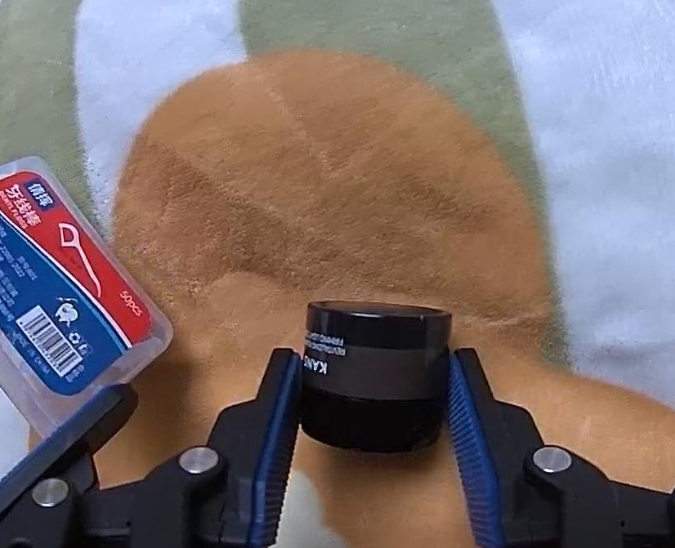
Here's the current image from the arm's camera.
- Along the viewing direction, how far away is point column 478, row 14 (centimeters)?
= 11.3
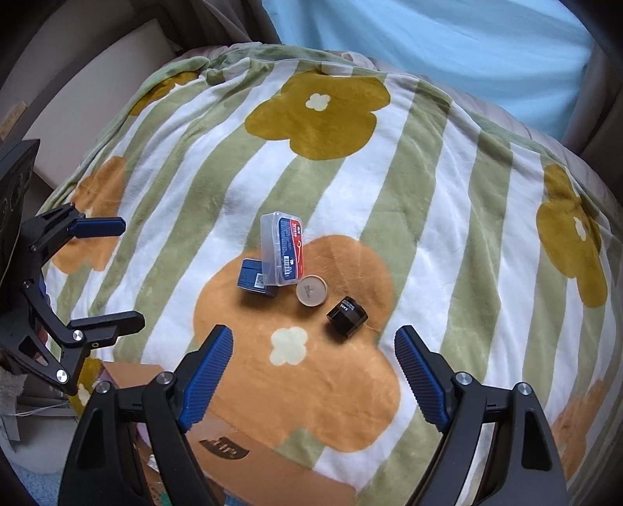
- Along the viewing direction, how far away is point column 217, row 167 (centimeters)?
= 32.0
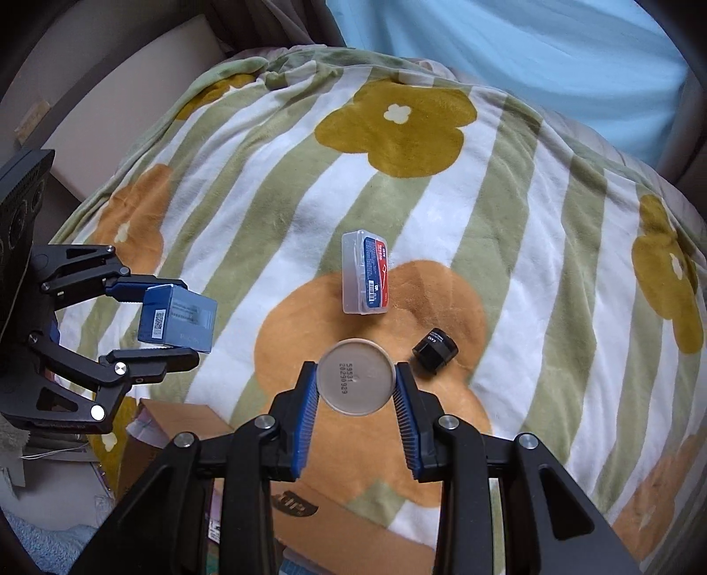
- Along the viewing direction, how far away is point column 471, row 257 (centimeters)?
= 26.8
